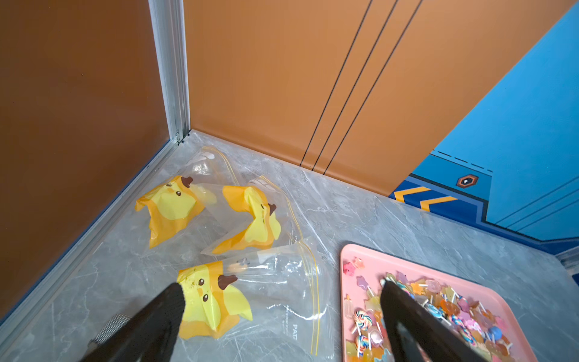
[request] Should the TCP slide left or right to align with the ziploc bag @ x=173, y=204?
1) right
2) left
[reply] 2
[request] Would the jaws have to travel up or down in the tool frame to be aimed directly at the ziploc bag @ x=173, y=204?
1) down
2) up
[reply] 1
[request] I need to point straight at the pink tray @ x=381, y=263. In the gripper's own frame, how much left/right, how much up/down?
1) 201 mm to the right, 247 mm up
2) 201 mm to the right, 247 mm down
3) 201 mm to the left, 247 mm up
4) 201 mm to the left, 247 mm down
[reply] 2
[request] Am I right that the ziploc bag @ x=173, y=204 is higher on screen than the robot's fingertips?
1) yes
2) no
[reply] 1
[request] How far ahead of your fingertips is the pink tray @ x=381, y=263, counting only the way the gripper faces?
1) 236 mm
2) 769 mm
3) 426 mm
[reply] 1
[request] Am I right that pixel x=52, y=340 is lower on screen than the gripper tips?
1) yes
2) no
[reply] 1
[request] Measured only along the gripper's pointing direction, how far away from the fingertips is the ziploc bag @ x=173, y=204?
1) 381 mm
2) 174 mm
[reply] 2
